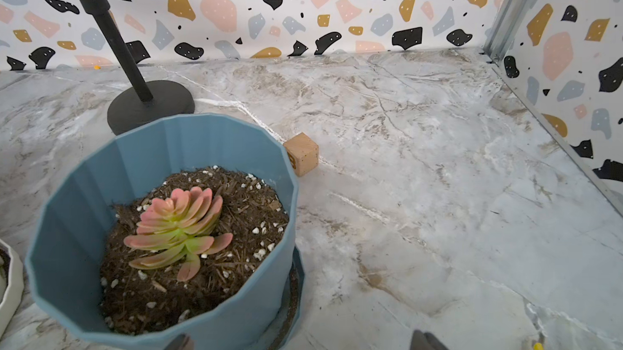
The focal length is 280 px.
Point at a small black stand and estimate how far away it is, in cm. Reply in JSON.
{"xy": [151, 101], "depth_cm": 38.0}
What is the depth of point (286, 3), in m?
0.468
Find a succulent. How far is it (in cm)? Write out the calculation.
Pixel: (176, 225)
Edges: (150, 203), (198, 255)
Size in pixels = √((198 − 150)² + (255 − 203)²) = 71 px
Actual size ≈ 4.2 cm
Distance = focal length × actual size / size in pixels = 280 × 4.2 / 71 = 16.6 cm
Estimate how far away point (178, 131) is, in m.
0.203
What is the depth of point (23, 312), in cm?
24.1
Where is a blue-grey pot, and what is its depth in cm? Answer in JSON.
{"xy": [190, 141], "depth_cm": 21.1}
